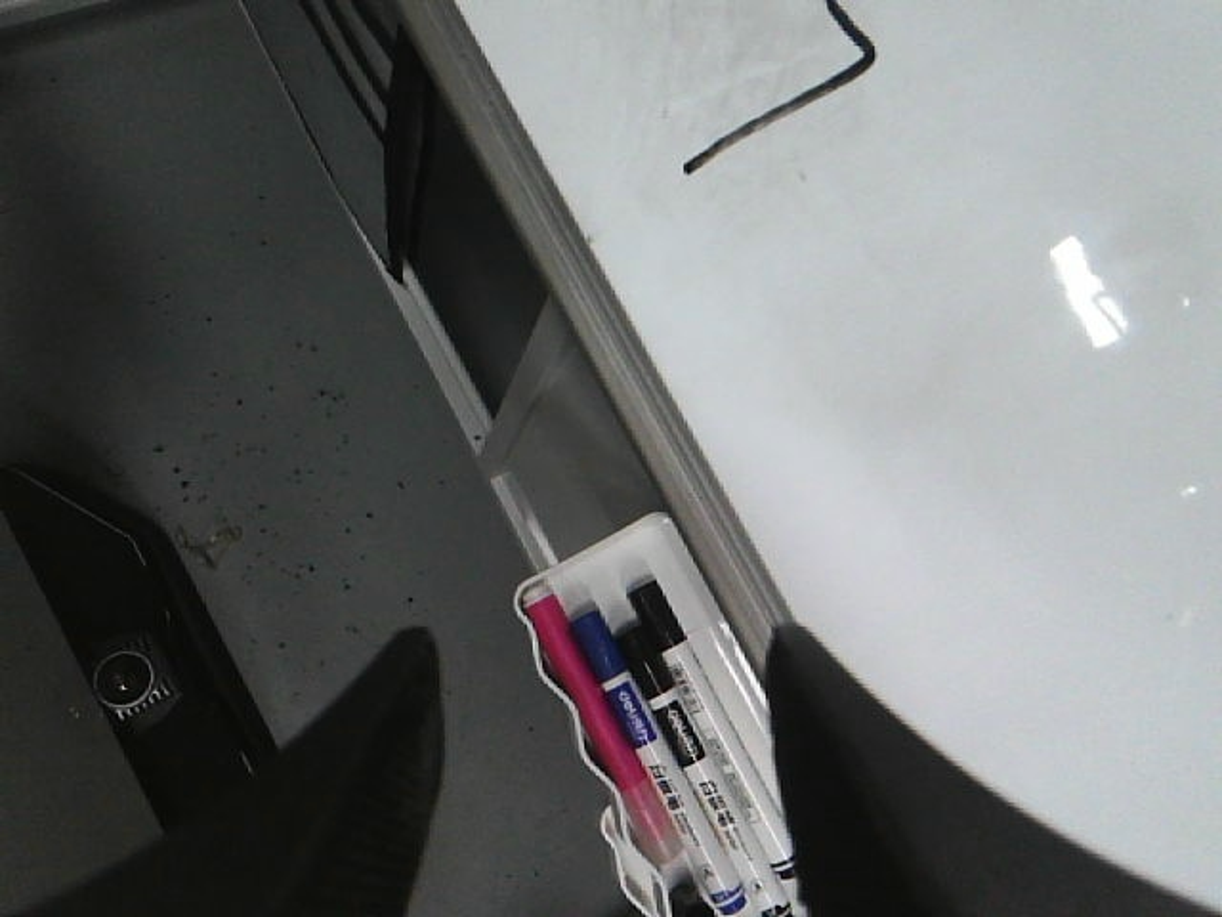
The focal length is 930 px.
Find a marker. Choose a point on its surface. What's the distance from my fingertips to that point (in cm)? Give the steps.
Where the fingertips would meet: pixel (624, 692), depth ≈ 11.7 cm
Marker: pixel (652, 822), depth ≈ 41.5 cm
Ahead = object depth - fingertip depth = 41.5 - 11.7 = 29.8 cm
Right of the fingertips ≈ 1.4 cm
Down from the fingertips ≈ 13.7 cm
Straight-line distance = √(ahead² + right² + down²) = √(29.8² + 1.4² + 13.7²) = 32.8 cm
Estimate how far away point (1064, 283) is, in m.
0.231
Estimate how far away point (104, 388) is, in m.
1.053
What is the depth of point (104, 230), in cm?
111.1
